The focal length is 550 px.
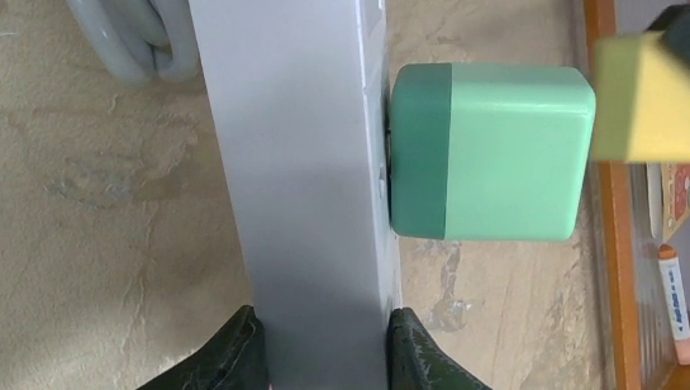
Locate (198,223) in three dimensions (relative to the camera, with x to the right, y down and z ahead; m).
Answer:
(-0.048, 0.010, 0.182)

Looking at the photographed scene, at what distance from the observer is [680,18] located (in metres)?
0.160

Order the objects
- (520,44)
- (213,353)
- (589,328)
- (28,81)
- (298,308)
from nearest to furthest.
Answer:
(213,353), (298,308), (28,81), (520,44), (589,328)

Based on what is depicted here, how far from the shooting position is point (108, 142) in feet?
0.533

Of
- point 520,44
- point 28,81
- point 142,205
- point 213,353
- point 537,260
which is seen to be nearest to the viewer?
point 213,353

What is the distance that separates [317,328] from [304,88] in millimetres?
56

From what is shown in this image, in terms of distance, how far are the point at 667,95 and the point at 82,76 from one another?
17.7 cm

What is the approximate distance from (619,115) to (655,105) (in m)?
0.011

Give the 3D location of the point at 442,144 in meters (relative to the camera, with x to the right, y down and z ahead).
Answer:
(0.023, -0.011, 0.126)

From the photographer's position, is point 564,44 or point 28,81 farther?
point 564,44

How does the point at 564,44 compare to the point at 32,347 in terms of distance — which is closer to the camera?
the point at 32,347

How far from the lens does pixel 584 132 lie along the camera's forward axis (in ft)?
0.395

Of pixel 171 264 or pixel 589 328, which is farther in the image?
pixel 589 328

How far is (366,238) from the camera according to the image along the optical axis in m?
0.115

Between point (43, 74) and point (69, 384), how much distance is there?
0.289 feet

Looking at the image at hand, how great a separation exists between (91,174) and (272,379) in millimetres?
80

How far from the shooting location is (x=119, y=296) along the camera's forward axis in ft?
0.545

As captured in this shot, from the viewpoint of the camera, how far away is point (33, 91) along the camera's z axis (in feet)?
0.491

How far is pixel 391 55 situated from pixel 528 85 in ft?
0.392

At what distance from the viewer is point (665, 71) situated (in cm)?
16.8

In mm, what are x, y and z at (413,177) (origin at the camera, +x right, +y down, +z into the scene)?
(16, -4, 130)

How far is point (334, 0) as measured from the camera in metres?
0.095

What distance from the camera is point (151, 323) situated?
0.567 feet
